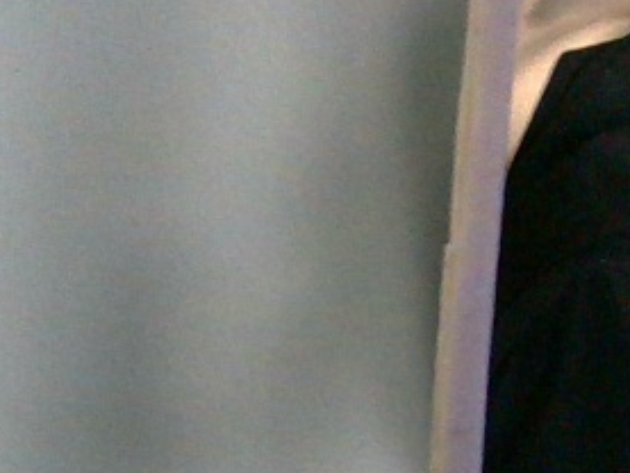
Operator: Depth estimate for the spot at pixel (x=62, y=60), please. Reply in plain English.
Robot: The depth of the spot at pixel (x=62, y=60) is 10 inches.
Operator: How far is it from the spot at pixel (x=62, y=60) over to the spot at pixel (x=44, y=303)? Reply in plain English.
Robot: The estimated distance from the spot at pixel (x=44, y=303) to the spot at pixel (x=62, y=60) is 3 inches.
Operator: what's the real distance the spot at pixel (x=617, y=46) to the spot at pixel (x=153, y=246)
Reply in plain English.
Robot: The distance separating the spot at pixel (x=617, y=46) and the spot at pixel (x=153, y=246) is roughly 5 inches.
Operator: The spot at pixel (x=164, y=344) is less than 20 inches from camera, true? Answer yes or no.
Robot: yes
Operator: Estimate the distance between the camera and the spot at pixel (x=617, y=46). Reply in plain English.
Robot: From where the picture was taken, the spot at pixel (x=617, y=46) is about 9 inches away.
